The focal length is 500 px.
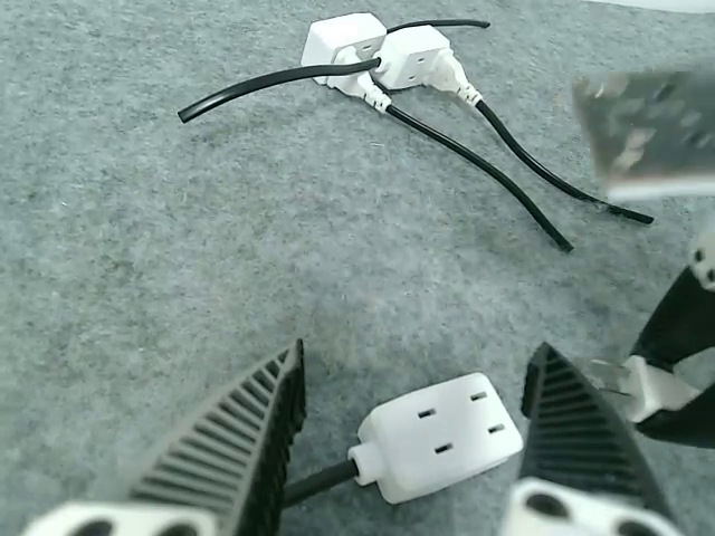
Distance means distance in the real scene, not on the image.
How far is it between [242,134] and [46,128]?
0.087 m

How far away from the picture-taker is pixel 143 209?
0.213 meters

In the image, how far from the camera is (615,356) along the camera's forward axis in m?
0.230

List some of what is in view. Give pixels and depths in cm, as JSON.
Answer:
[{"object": "white outlet socket", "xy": [441, 439], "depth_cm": 16.4}]

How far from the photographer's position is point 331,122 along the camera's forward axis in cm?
28.1

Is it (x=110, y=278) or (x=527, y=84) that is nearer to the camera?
(x=110, y=278)

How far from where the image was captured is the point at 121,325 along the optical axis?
17.9 cm

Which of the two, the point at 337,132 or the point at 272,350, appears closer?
the point at 272,350

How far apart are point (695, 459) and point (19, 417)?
251mm

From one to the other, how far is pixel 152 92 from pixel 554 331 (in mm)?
231

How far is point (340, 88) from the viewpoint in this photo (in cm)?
29.6

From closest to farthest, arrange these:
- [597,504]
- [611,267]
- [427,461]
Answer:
[597,504]
[427,461]
[611,267]

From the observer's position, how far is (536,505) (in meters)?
0.071

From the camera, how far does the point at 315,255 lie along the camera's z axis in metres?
0.221

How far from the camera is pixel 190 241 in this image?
0.686 feet

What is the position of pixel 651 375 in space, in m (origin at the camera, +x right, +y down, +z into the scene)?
(0.116, 0.042, 0.198)

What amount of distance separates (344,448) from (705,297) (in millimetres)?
139

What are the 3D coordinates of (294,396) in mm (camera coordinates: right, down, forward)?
(-14, 28, 112)
